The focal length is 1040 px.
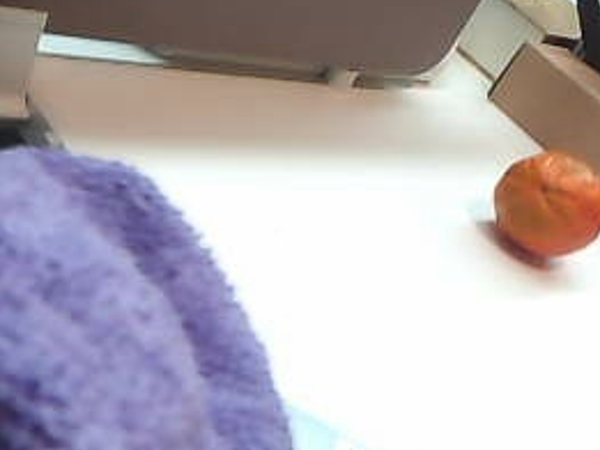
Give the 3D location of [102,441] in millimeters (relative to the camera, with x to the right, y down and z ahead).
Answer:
(-17, 19, 91)

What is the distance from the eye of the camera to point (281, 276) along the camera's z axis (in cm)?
63.1

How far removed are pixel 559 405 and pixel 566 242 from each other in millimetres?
166

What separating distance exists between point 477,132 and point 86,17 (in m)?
0.426

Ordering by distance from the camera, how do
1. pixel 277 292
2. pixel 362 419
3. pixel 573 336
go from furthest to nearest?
pixel 573 336 → pixel 277 292 → pixel 362 419

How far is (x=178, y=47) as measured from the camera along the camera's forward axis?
77.9 cm

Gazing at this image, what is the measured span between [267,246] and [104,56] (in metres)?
0.224

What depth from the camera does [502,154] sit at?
975 mm

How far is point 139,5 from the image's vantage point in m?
0.723

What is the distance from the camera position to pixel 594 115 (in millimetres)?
1004

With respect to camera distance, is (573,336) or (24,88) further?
(573,336)

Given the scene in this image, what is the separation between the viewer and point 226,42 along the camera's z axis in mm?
801

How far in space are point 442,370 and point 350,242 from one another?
11.9cm

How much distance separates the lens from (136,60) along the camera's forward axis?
788mm

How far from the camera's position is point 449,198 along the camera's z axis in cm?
84.1

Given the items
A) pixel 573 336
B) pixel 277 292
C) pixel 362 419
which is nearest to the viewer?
pixel 362 419

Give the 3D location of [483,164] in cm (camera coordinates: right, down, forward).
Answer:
(16.0, -5.4, 93.2)

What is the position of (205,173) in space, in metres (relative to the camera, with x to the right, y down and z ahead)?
(-0.063, -0.035, 0.693)

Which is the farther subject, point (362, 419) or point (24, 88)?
point (24, 88)

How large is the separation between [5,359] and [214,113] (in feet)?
2.271

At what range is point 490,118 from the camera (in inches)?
40.94

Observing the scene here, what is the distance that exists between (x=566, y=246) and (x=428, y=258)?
118 mm

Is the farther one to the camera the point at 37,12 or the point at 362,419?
the point at 37,12
